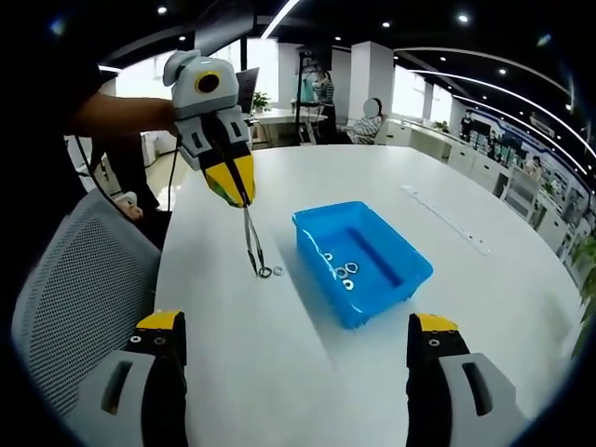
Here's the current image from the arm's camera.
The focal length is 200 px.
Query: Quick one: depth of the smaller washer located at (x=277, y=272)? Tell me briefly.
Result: I'd say 10.1 inches.
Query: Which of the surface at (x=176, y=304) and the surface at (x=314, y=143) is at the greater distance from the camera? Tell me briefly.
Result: The surface at (x=314, y=143) is farther.
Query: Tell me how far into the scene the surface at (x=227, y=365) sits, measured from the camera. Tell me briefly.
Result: 6.0 inches, roughly.
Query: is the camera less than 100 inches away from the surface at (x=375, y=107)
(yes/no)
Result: yes
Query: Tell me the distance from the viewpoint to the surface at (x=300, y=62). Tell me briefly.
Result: That's 56.1 inches.
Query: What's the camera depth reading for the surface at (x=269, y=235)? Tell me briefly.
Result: I'd estimate 12.5 inches.
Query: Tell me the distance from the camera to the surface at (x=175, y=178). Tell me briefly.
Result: Close to 90.3 inches.
